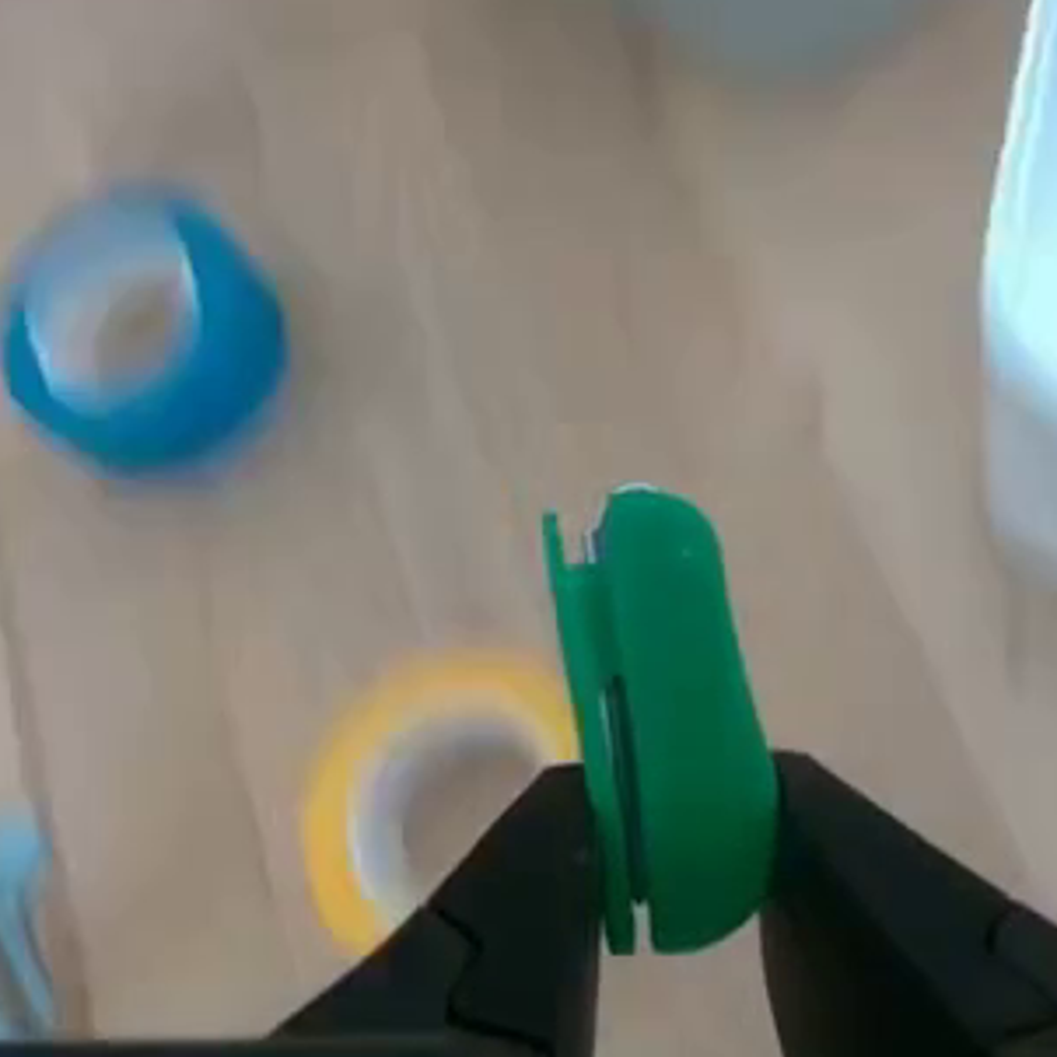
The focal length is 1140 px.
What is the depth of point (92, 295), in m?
0.260
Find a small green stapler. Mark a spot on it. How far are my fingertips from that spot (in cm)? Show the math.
Where the fingertips would meet: at (673, 806), depth ≈ 10.9 cm
Small green stapler: at (656, 764), depth ≈ 9.1 cm
Forward = object depth - fingertip depth = 9.1 - 10.9 = -1.8 cm
Right of the fingertips ≈ -0.3 cm
Down from the fingertips ≈ -0.6 cm
Distance = √(forward² + right² + down²) = √((-1.8)² + (-0.3)² + (-0.6)²) = 1.9 cm
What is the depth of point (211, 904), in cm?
23.7
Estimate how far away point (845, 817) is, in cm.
9.0
